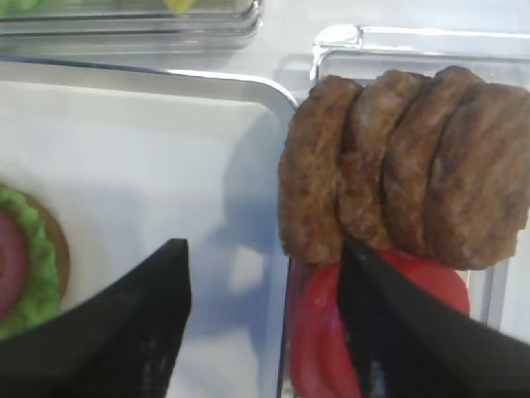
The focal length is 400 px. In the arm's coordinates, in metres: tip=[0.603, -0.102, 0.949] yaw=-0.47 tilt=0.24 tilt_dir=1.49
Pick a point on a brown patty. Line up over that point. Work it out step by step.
Brown patty: at (477, 198)
Going straight down, the gripper lands at: (274, 233)
Error right in the image ~ 0.083 m
Error up in the image ~ 0.014 m
Image right, in the arm's axes = (cos(yaw), sin(yaw)) = (cos(-0.47), sin(-0.47)) = (0.892, -0.453)
Image up, in the arm's axes = (-sin(yaw), cos(yaw)) = (0.453, 0.892)
Move = error right * image right + error up * image up = 0.083 * (0.892, -0.453) + 0.014 * (0.453, 0.892) = (0.080, -0.025) m
Target = tip + move = (0.603, -0.102) + (0.080, -0.025) = (0.683, -0.127) m
Distance to move = sqrt(0.080**2 + (-0.025)**2) = 0.084 m
Lined up before moving (within 0.02 m)? 0.084 >= 0.02, so no
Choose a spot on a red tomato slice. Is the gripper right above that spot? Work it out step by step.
Red tomato slice: at (13, 245)
Going straight down, the gripper lands at: (274, 233)
Error right in the image ~ -0.139 m
Error up in the image ~ -0.021 m
Image right, in the arm's axes = (cos(yaw), sin(yaw)) = (cos(-0.47), sin(-0.47)) = (0.892, -0.453)
Image up, in the arm's axes = (-sin(yaw), cos(yaw)) = (0.453, 0.892)
Move = error right * image right + error up * image up = -0.139 * (0.892, -0.453) + (-0.021) * (0.453, 0.892) = (-0.134, 0.044) m
Target = tip + move = (0.603, -0.102) + (-0.134, 0.044) = (0.469, -0.058) m
Distance to move = sqrt((-0.134)**2 + 0.044**2) = 0.141 m
Lined up (within 0.02 m)? 0.141 >= 0.02, so no
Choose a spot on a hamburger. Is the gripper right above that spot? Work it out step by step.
Hamburger: at (34, 246)
Going straight down, the gripper lands at: (274, 233)
Error right in the image ~ -0.131 m
Error up in the image ~ -0.023 m
Image right, in the arm's axes = (cos(yaw), sin(yaw)) = (cos(-0.47), sin(-0.47)) = (0.892, -0.453)
Image up, in the arm's axes = (-sin(yaw), cos(yaw)) = (0.453, 0.892)
Move = error right * image right + error up * image up = -0.131 * (0.892, -0.453) + (-0.023) * (0.453, 0.892) = (-0.127, 0.039) m
Target = tip + move = (0.603, -0.102) + (-0.127, 0.039) = (0.476, -0.063) m
Distance to move = sqrt((-0.127)**2 + 0.039**2) = 0.133 m
Lined up (within 0.02 m)? 0.133 >= 0.02, so no
